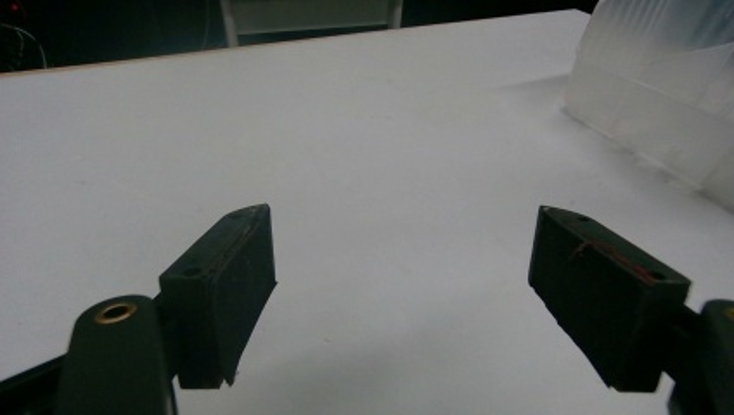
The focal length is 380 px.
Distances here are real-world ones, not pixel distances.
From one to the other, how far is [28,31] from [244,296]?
1.864 m

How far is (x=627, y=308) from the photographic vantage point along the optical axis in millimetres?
69

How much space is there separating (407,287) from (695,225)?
0.201 meters

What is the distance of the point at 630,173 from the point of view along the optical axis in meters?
0.280

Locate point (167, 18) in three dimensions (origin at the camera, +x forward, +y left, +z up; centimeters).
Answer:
(136.0, 73.1, 69.4)

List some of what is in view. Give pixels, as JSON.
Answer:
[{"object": "clear tray", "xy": [665, 95]}]

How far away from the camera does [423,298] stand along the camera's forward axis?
0.625ft

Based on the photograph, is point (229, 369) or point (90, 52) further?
point (90, 52)

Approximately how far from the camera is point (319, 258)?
20.4cm

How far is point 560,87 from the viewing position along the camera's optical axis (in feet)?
1.248

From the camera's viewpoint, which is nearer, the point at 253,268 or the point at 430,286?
the point at 253,268

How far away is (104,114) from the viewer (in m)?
0.292

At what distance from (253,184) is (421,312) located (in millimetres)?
135

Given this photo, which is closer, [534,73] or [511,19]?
[534,73]

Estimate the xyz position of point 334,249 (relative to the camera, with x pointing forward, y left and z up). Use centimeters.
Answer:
(21.0, 1.8, -2.3)

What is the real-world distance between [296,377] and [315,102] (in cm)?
23.3

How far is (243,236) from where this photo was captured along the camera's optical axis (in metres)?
0.084

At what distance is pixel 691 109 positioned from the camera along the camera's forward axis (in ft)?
0.827
